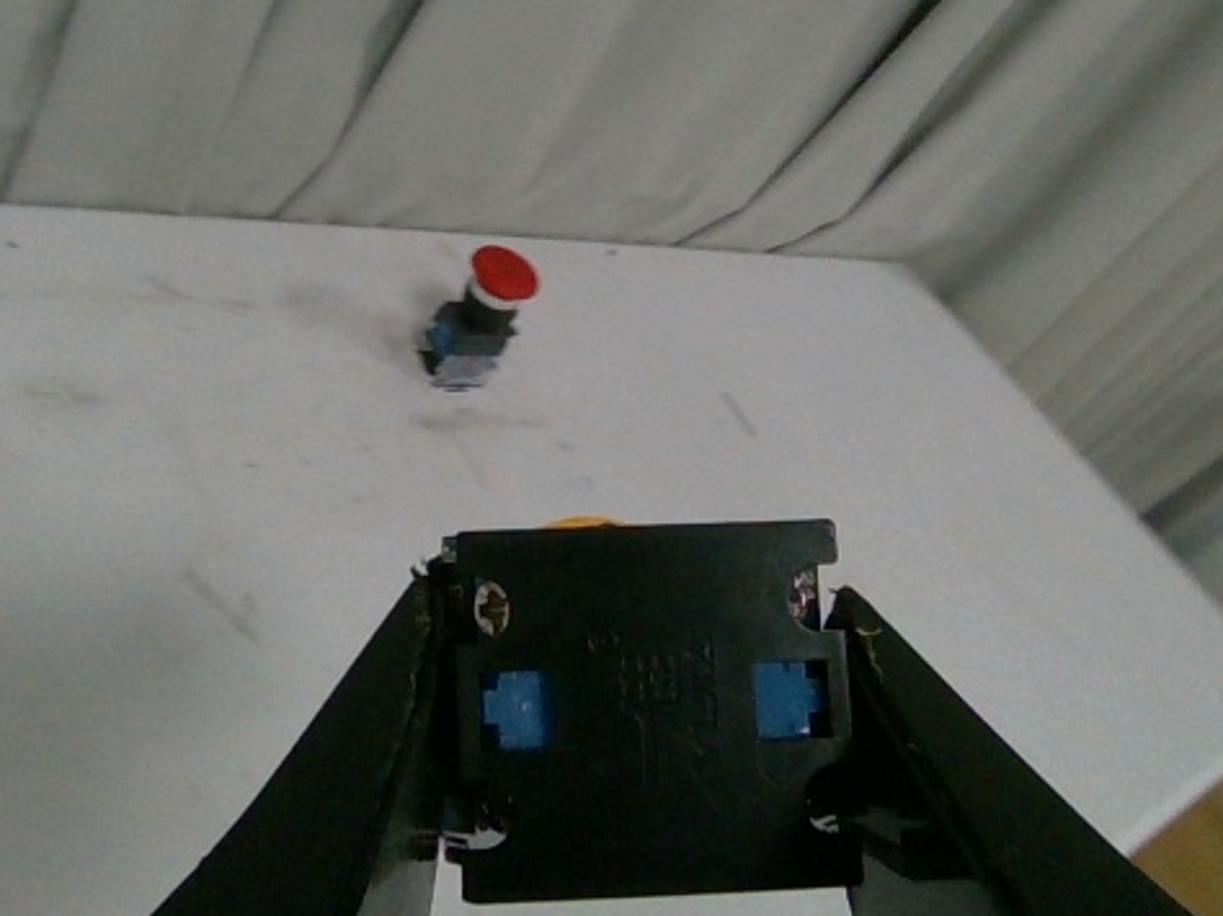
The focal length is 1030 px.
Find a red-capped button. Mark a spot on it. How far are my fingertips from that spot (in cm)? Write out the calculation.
Where the fingertips would meet: pixel (620, 582), depth ≈ 10.2 cm
Red-capped button: pixel (504, 274), depth ≈ 53.2 cm
Forward = object depth - fingertip depth = 53.2 - 10.2 = 43.0 cm
Right of the fingertips ≈ -2.2 cm
Down from the fingertips ≈ -6.8 cm
Total distance = √(forward² + right² + down²) = √(43.0² + (-2.2)² + (-6.8)²) = 43.6 cm
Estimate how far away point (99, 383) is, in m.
0.45
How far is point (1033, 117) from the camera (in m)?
0.80
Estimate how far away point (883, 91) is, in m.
0.71
